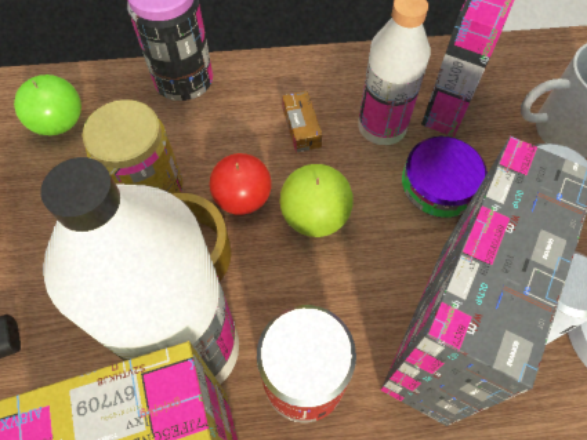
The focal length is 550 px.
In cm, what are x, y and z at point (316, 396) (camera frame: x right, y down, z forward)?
(1.7, 12.5, 40.2)

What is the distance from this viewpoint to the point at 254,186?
54.2 cm

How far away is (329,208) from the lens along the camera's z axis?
522 mm

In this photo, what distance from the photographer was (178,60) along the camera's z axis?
1.908 ft

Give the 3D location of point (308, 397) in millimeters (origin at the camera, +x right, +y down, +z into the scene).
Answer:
(11, 126, 401)

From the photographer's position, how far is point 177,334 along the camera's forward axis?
0.34m

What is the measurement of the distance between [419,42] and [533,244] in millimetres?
232

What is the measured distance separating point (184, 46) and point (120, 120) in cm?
12.0

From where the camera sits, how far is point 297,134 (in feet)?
1.96

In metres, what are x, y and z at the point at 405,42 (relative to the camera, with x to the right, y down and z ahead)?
(0.101, -0.161, 0.489)

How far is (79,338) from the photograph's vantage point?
0.53 metres

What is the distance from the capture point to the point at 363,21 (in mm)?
1105

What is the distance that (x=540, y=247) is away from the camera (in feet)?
1.15

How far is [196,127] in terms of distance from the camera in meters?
0.63
